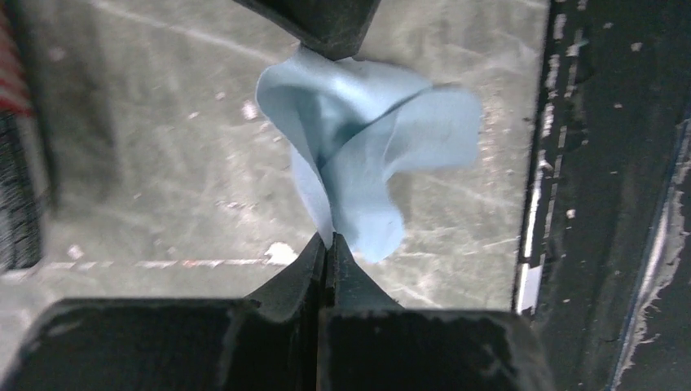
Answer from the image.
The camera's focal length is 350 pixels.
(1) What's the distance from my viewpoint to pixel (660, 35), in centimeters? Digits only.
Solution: 14.5
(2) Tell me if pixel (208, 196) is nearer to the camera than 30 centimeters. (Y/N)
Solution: Y.
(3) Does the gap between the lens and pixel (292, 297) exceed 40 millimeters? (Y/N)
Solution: Y.
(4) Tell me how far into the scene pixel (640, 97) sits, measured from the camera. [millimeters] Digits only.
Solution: 154
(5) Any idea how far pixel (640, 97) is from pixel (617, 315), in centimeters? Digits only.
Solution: 12.0
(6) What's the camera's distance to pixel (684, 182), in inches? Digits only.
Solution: 6.4
